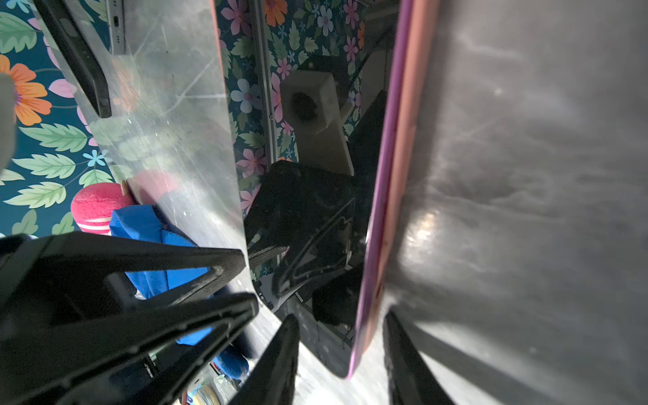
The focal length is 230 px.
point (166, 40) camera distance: 12.7 cm.
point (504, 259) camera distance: 6.2 cm.
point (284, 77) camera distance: 8.2 cm.
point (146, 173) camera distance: 26.7 cm.
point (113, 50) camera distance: 16.4 cm.
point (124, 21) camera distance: 15.2 cm.
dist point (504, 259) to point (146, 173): 34.4 cm.
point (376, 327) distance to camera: 10.0 cm.
